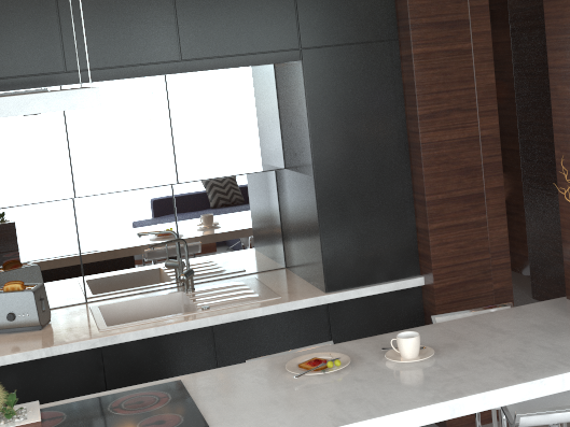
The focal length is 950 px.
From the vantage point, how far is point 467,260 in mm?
4579

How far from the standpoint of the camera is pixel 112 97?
4619mm

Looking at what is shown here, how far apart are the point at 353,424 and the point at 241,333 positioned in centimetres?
155

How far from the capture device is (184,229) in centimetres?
500

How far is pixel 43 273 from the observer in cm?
483

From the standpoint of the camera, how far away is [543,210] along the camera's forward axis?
6.44 m

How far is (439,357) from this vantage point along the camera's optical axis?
11.3ft

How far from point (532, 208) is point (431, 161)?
2.36 meters

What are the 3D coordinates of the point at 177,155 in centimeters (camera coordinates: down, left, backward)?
(-29, 53, -474)

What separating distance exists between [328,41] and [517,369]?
1858 mm

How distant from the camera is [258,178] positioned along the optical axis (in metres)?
5.08

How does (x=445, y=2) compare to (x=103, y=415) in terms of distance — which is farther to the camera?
(x=445, y=2)

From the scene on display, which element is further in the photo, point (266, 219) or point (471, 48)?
point (266, 219)

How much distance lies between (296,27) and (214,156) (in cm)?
84

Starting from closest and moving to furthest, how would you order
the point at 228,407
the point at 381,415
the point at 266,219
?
the point at 381,415
the point at 228,407
the point at 266,219

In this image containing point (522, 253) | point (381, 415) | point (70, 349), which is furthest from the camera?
point (522, 253)

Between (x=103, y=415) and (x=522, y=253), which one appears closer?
(x=103, y=415)

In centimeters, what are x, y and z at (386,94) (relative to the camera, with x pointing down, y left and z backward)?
(-57, -48, -450)

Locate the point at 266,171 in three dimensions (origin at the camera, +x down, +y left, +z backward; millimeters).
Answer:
(-217, 92, -4885)

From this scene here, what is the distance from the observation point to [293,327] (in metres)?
4.52

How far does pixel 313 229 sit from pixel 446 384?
1.55 meters

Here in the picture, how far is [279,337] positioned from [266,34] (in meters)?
1.41

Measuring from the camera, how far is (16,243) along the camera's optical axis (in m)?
4.78
